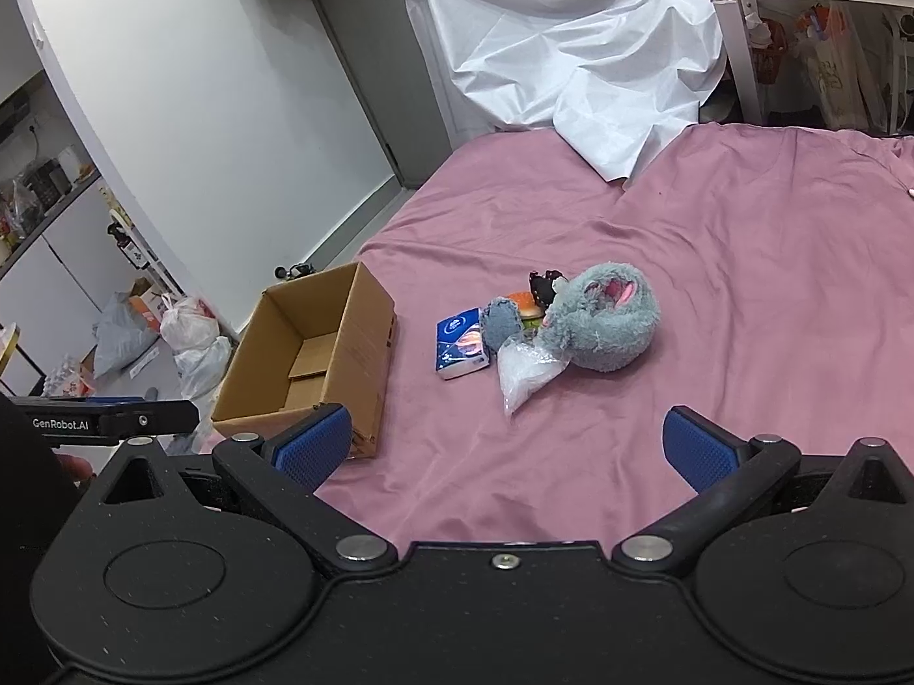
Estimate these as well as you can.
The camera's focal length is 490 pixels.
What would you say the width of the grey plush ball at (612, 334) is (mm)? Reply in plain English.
The grey plush ball at (612, 334) is approximately 82 mm in width.
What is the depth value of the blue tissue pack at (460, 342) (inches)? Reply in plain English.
The blue tissue pack at (460, 342) lies at roughly 18.4 in from the camera.
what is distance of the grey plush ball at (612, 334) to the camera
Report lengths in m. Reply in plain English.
From the viewpoint of this photo, the grey plush ball at (612, 334) is 0.360 m away.
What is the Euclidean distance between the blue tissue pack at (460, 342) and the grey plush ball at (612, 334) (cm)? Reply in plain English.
Going straight from the blue tissue pack at (460, 342) to the grey plush ball at (612, 334) covers 16.4 cm.
